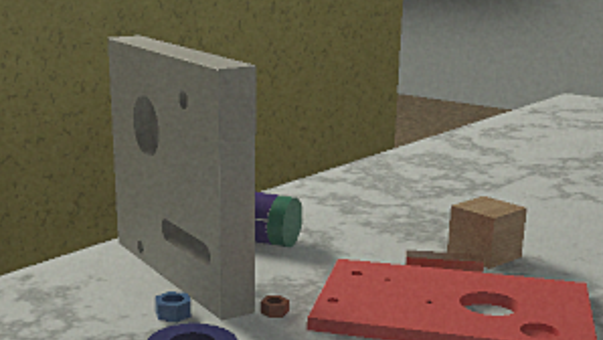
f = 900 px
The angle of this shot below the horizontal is 15 deg.
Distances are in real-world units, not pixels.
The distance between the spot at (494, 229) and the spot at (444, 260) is 0.05 meters.
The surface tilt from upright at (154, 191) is 0 deg.
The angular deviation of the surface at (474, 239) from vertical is 0 deg.
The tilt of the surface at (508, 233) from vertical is 0 deg.
